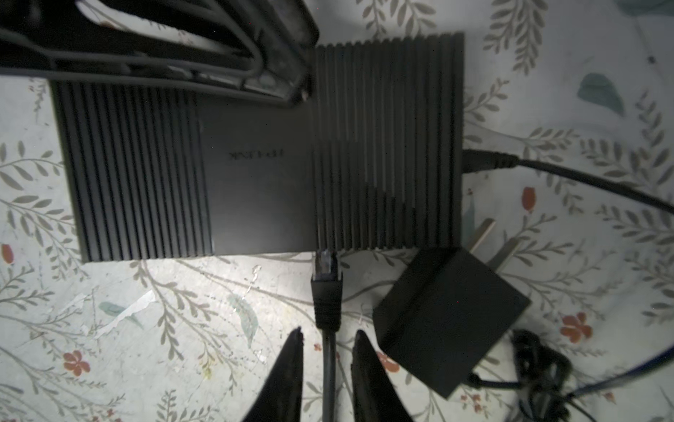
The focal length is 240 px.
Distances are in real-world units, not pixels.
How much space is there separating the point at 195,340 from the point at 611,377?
20.5 centimetres

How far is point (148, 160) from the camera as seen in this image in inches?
3.48

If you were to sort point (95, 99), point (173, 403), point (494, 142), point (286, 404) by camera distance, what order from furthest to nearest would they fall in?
point (173, 403), point (494, 142), point (95, 99), point (286, 404)

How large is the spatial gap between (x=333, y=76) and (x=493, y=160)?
0.073 m

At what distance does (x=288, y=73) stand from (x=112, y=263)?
12.4 centimetres

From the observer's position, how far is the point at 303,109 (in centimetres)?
8.7

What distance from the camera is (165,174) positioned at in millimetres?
89

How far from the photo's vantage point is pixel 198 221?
9.2 centimetres

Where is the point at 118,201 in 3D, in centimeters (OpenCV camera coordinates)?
(-8.4, -0.3, 9.0)

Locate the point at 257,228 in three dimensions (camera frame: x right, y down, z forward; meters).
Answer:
(-0.031, 0.006, 0.093)

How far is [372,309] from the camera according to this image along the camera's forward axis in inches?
4.72

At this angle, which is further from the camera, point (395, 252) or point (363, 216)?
point (395, 252)

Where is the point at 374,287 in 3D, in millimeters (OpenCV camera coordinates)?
(18, 34, 118)

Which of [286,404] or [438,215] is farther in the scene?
[438,215]

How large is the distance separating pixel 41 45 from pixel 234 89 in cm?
4.5

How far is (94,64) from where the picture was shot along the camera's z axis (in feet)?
0.206

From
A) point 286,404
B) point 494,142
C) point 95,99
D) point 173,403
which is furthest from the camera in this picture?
point 173,403

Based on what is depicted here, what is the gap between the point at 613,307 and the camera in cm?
11.9

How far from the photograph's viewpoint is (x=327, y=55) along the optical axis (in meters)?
0.084

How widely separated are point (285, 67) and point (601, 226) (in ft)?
0.481

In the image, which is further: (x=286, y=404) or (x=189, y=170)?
(x=189, y=170)

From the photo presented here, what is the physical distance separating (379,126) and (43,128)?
0.504 ft

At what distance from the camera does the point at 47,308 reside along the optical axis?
12.1cm
